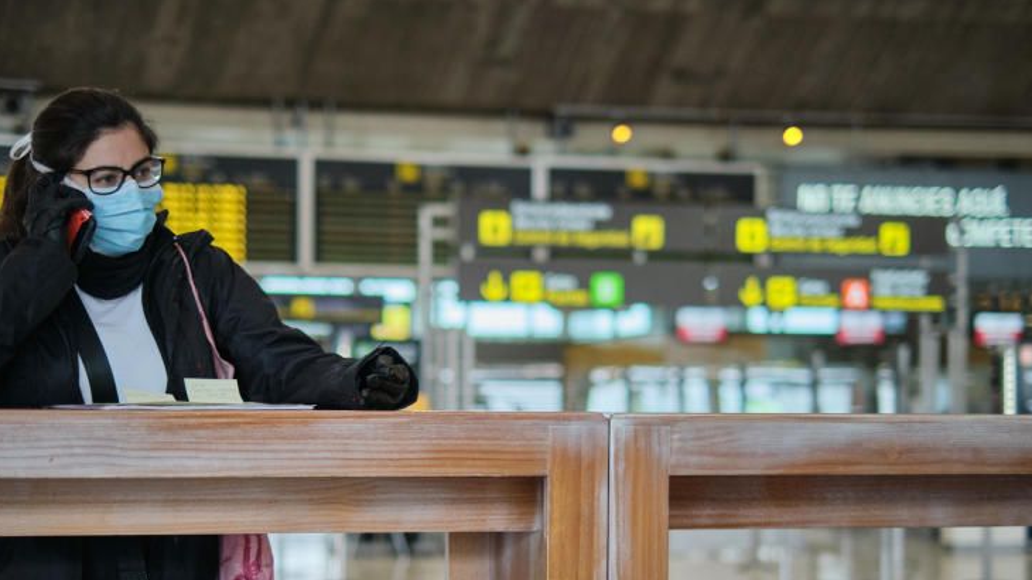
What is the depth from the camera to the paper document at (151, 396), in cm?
187.2
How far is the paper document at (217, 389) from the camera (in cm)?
195.3
